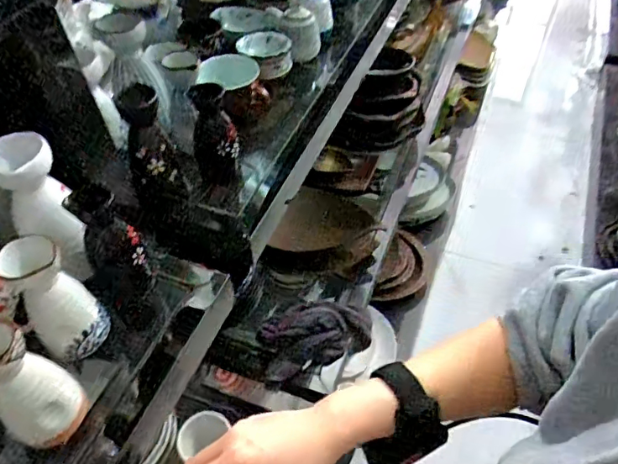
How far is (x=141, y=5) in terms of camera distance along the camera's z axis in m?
0.82

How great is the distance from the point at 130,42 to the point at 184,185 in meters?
0.20

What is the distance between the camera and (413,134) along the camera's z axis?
3.932ft

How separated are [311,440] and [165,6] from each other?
707mm

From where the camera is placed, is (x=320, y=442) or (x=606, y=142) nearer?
(x=320, y=442)

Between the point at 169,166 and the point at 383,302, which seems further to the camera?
the point at 383,302

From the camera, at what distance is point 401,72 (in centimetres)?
122.1

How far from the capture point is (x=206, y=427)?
725mm

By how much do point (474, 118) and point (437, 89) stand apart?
32.4cm

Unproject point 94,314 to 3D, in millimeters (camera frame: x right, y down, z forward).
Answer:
(-208, 80, 492)

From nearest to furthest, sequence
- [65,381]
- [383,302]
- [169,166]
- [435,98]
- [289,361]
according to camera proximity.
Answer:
[65,381], [169,166], [289,361], [383,302], [435,98]

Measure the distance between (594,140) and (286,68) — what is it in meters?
2.15

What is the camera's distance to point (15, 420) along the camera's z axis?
0.41 m

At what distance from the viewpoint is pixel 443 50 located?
183.1 cm

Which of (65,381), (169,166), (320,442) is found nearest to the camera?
(320,442)

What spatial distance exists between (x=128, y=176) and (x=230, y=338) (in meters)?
0.36

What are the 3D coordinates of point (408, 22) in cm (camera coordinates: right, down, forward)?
(28.6, -60.3, 147.9)

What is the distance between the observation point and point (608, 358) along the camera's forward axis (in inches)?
10.82

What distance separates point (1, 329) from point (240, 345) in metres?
0.51

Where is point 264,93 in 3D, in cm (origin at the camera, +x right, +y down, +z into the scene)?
(-6.4, -19.7, 72.9)

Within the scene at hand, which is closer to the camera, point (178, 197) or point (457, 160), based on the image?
point (178, 197)

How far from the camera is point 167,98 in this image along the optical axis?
67.2 cm

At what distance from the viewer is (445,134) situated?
6.559 ft
